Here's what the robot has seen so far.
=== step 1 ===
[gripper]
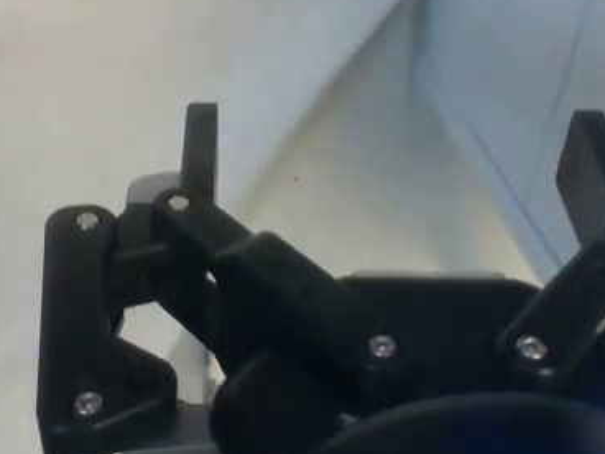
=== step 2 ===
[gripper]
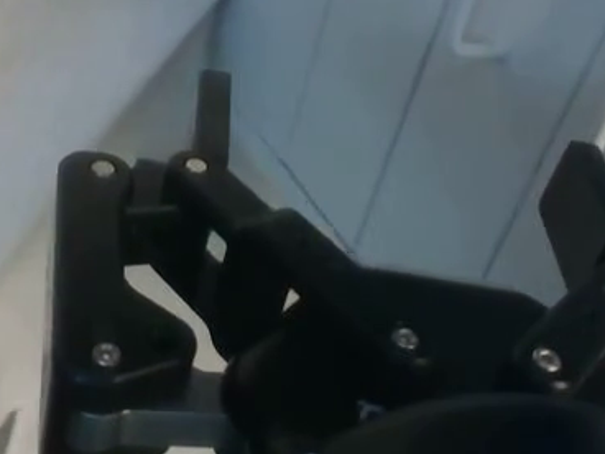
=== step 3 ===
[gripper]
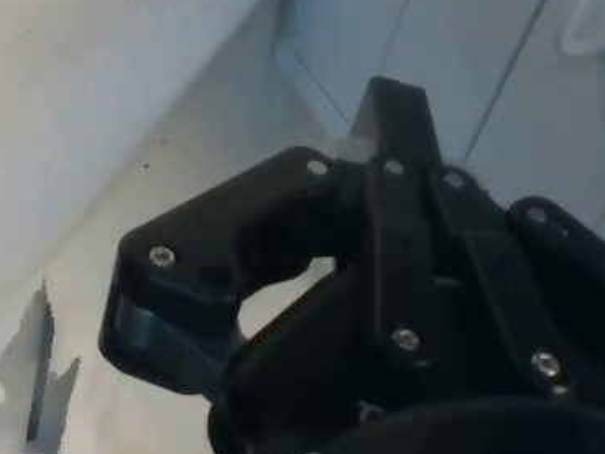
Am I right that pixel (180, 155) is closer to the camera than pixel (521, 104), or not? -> no
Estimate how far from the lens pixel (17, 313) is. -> approx. 62.8 centimetres
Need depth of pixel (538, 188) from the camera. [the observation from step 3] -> approx. 41.0 centimetres
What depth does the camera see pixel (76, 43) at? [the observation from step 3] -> approx. 52.0 centimetres
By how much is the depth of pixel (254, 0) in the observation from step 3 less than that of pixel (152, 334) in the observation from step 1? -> 16.2 centimetres
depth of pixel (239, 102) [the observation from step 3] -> approx. 59.8 centimetres
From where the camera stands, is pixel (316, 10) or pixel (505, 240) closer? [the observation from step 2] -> pixel (505, 240)
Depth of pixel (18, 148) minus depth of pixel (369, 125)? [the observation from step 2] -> approx. 9.7 centimetres
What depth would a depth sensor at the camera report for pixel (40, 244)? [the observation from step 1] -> approx. 64.1 centimetres
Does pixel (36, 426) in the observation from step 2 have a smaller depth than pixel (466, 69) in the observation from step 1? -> no
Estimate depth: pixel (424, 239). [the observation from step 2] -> approx. 41.4 centimetres
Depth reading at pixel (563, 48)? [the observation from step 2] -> approx. 33.9 centimetres
